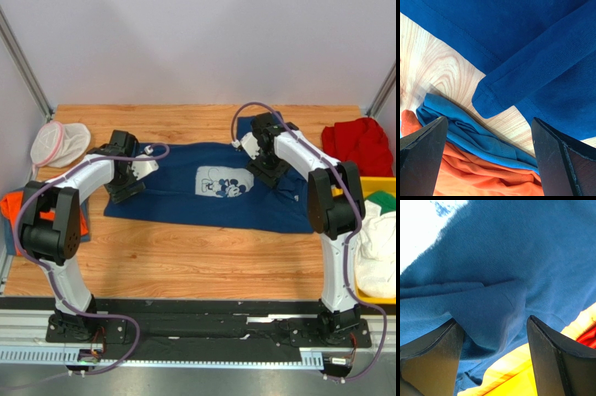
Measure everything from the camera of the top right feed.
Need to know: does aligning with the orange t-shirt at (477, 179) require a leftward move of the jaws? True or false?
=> True.
